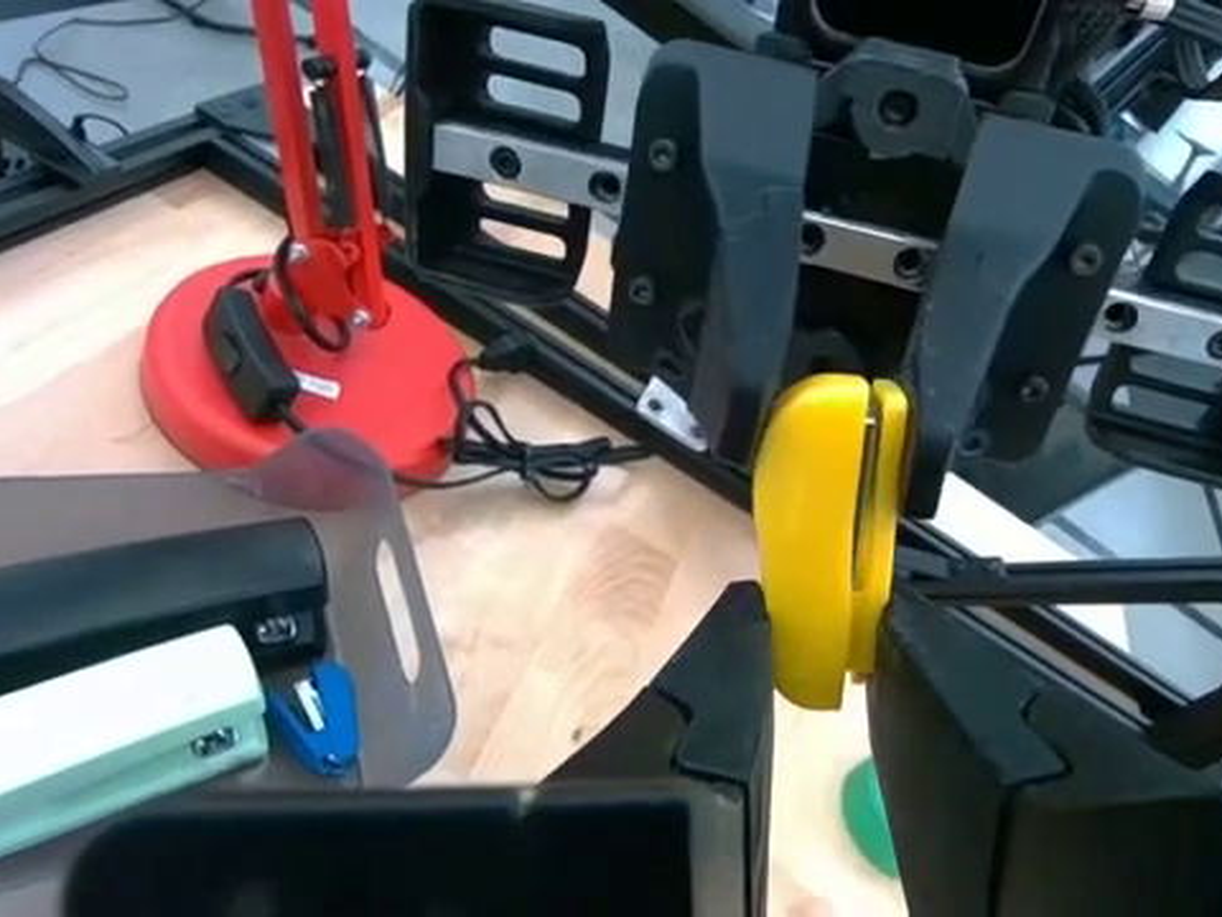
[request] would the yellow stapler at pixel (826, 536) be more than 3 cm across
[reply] nope
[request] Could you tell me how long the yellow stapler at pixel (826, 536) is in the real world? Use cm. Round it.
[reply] It's about 4 cm long.
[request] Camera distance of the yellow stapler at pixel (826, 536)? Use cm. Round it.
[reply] That's 10 cm.
